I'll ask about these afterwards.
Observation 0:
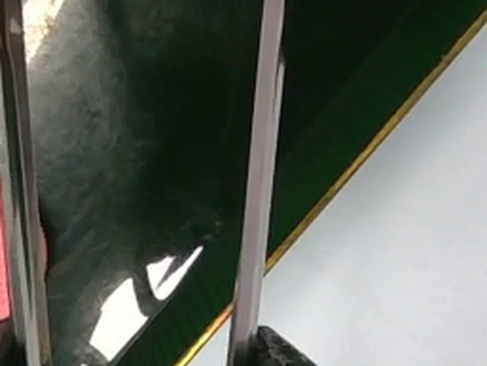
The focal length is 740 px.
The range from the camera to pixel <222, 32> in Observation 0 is 0.191 m.
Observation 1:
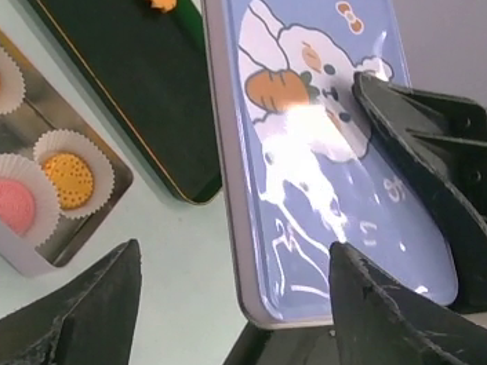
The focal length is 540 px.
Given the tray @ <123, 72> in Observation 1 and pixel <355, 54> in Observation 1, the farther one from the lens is the tray @ <123, 72> in Observation 1.
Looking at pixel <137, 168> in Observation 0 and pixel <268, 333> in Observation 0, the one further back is pixel <137, 168> in Observation 0.
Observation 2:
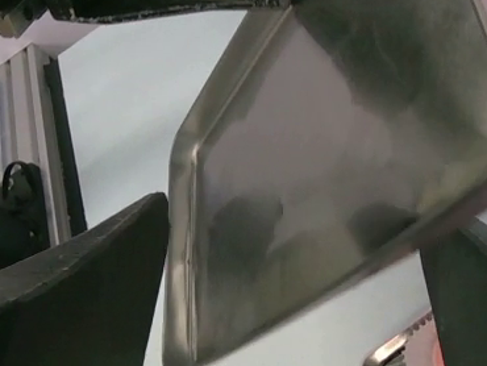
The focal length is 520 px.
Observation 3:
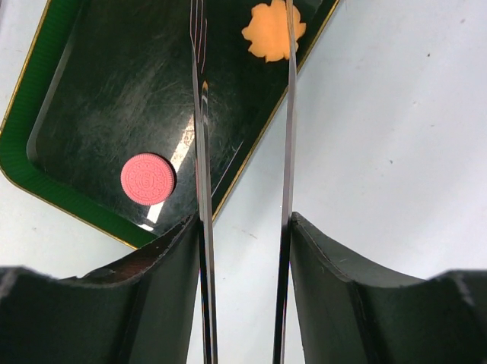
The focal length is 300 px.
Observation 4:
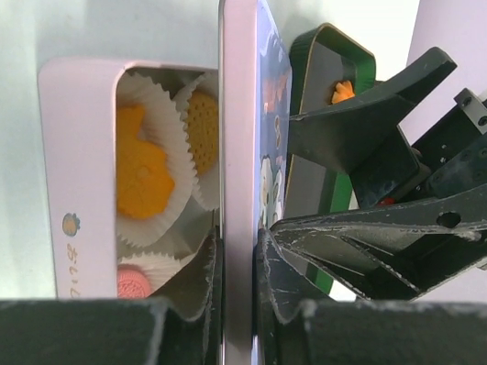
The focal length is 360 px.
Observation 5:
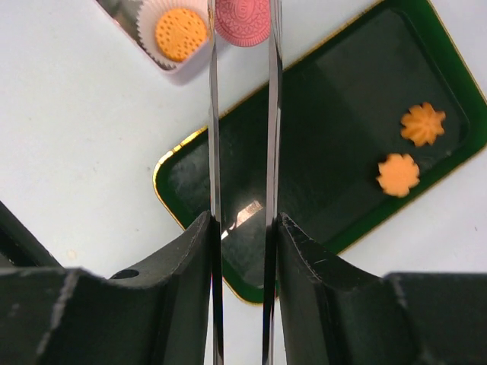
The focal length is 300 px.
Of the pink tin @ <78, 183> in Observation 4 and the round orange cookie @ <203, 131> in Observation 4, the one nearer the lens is the pink tin.
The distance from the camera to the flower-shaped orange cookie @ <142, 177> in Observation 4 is 0.175 m.
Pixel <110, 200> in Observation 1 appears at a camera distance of 0.465 m.
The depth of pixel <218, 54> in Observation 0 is 0.192 m.
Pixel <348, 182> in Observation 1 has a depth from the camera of 0.234 m.
